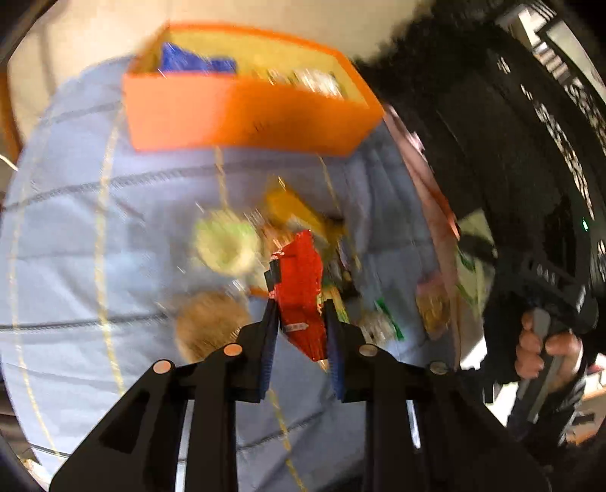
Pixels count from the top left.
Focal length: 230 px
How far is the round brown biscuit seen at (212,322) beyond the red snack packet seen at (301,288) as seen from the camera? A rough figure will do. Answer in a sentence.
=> The front-to-back separation from the red snack packet seen at (301,288) back to the round brown biscuit seen at (212,322) is 0.08 metres.
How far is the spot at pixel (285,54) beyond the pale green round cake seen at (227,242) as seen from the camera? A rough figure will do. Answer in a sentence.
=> The front-to-back separation from the pale green round cake seen at (227,242) back to the spot at pixel (285,54) is 0.10 metres.
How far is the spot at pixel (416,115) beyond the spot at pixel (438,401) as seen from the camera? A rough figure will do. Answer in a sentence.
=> The front-to-back separation from the spot at pixel (438,401) back to the spot at pixel (416,115) is 0.38 metres.
